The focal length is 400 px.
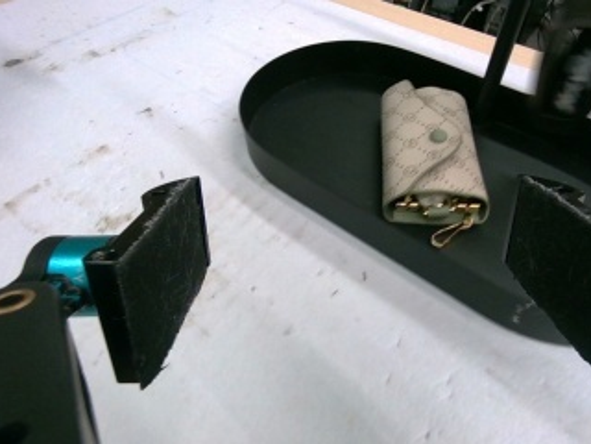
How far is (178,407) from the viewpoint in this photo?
0.19m

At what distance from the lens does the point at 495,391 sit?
18.0 cm

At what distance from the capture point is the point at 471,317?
20.3cm

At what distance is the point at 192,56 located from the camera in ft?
1.24

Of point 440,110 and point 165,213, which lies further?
point 440,110

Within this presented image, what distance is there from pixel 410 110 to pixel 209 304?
17.6 cm

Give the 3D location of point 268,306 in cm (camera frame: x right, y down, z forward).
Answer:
(-1.4, 4.5, 21.5)

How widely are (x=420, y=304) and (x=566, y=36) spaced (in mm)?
147

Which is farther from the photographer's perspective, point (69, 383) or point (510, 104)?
point (510, 104)

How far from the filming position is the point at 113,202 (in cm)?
26.6

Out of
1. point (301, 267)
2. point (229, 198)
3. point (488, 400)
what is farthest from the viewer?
point (229, 198)

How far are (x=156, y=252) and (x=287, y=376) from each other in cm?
12.9

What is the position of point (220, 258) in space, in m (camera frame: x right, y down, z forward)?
(-0.043, 0.021, 0.236)

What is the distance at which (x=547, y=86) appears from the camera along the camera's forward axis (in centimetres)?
19.5

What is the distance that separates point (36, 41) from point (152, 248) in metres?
0.44

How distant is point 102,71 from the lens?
373mm

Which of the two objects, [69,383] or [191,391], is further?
[191,391]

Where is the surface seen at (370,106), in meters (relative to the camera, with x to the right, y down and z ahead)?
(0.060, -0.092, 0.316)

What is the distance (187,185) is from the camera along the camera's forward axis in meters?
0.10

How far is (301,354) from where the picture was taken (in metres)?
0.20

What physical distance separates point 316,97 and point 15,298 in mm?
291

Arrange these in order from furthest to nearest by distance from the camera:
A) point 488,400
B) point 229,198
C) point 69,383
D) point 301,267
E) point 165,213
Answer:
point 229,198
point 301,267
point 488,400
point 165,213
point 69,383

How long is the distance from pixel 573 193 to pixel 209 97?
11.60 inches
